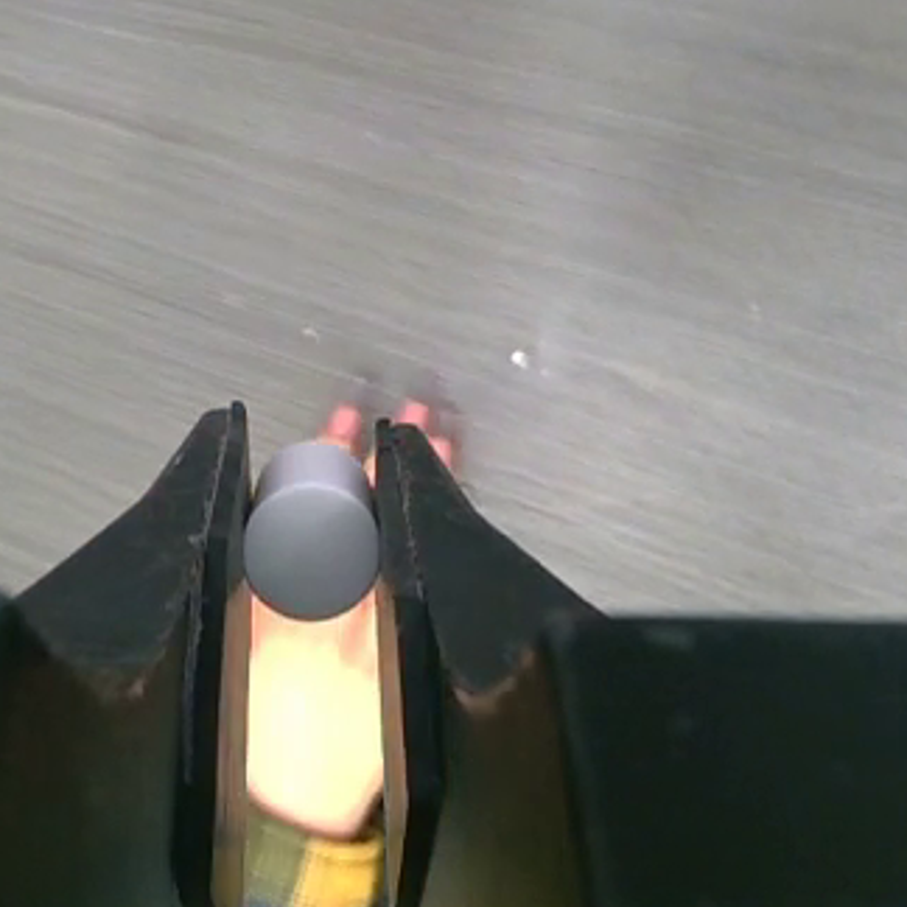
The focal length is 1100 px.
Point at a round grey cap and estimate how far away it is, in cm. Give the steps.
Pixel: (312, 533)
Edge pixels: (312, 443), (312, 620)
Size in the image = 620 - 443 = 177 px
Real size: about 1.9 cm
Depth = focal length * real size / size in the image = 1100 * 1.9 / 177 = 11.8 cm
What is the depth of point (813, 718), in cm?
3.2
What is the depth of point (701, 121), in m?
0.358
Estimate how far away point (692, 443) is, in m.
0.375
